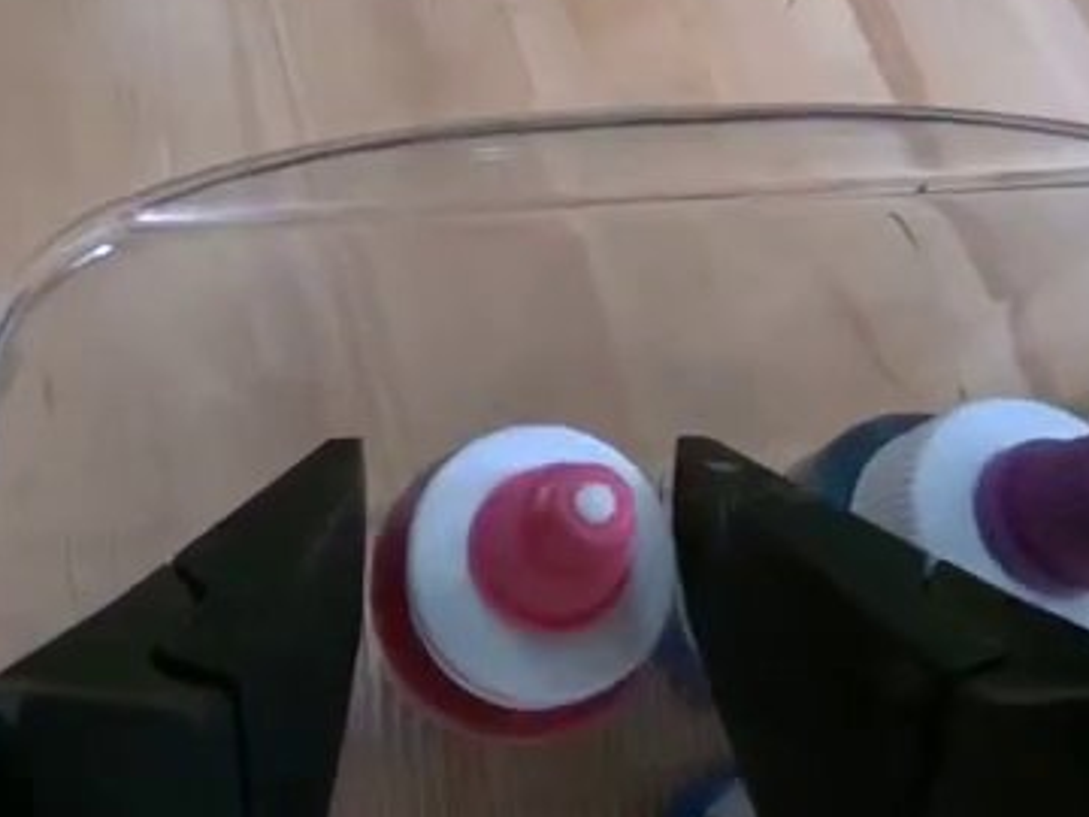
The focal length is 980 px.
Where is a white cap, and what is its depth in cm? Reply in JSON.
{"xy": [527, 576], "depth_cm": 9.1}
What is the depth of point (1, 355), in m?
0.204
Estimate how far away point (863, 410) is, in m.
0.208
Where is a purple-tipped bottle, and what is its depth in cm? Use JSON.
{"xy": [1072, 497], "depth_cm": 8.9}
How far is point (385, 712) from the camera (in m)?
0.179
